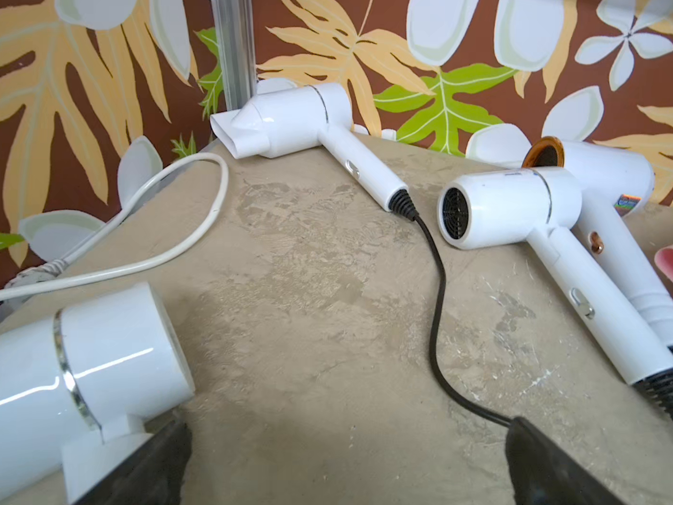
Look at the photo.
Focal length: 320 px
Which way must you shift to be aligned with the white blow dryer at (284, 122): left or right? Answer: left
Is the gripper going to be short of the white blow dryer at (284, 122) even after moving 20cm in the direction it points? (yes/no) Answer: yes
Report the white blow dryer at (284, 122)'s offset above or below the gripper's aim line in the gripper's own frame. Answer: 5.2cm up
